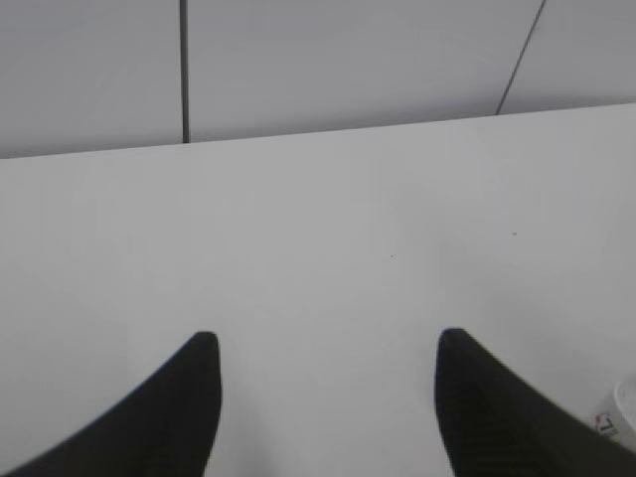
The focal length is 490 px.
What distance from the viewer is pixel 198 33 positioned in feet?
1.30

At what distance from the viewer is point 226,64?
1.388 ft

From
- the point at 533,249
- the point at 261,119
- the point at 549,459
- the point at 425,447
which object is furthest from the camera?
the point at 261,119

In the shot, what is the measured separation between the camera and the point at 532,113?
562 millimetres

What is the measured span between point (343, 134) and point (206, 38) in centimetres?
14.9

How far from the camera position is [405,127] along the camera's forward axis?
0.50 meters

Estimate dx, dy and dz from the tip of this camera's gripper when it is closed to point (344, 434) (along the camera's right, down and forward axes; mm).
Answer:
(10, 65, 113)

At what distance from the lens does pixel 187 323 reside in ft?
0.89

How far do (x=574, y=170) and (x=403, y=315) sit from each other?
281 millimetres

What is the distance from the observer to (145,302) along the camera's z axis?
278 millimetres

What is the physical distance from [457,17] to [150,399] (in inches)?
19.56

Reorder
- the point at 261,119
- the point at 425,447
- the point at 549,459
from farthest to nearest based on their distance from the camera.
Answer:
the point at 261,119 → the point at 425,447 → the point at 549,459

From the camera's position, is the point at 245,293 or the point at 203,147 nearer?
the point at 245,293

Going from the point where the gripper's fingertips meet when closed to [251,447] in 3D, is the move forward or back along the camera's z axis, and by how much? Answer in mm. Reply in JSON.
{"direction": "forward", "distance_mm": 104}

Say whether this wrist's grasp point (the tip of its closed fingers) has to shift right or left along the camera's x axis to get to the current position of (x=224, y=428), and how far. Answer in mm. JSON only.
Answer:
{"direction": "left", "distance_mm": 47}

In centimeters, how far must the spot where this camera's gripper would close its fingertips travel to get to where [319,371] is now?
14.5

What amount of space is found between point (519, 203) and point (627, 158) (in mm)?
180

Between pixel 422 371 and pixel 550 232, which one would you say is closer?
pixel 422 371

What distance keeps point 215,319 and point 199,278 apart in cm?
3.4

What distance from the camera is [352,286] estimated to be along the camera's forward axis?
0.31 m

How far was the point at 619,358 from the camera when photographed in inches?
11.73

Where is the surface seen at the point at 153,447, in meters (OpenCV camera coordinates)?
(-0.026, 0.035, 0.078)

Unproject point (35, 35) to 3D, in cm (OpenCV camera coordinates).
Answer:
(-20.2, -13.4, 35.3)

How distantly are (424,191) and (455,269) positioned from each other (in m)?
0.09

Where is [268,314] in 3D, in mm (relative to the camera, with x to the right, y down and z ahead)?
(-29, 54, 284)

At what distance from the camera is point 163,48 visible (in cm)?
39.3
